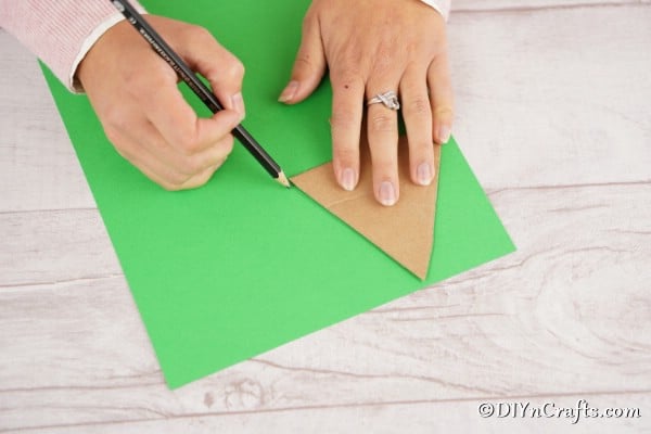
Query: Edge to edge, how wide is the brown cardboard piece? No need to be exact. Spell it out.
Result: Eight centimetres.
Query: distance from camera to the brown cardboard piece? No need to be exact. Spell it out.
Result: Fifty-five centimetres.
